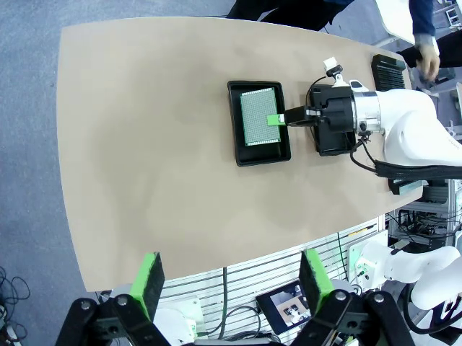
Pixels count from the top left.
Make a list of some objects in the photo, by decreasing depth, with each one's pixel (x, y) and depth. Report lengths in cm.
black plastic tray: [328, 143]; 67.8 cm
black plastic tray: [245, 156]; 59.2 cm

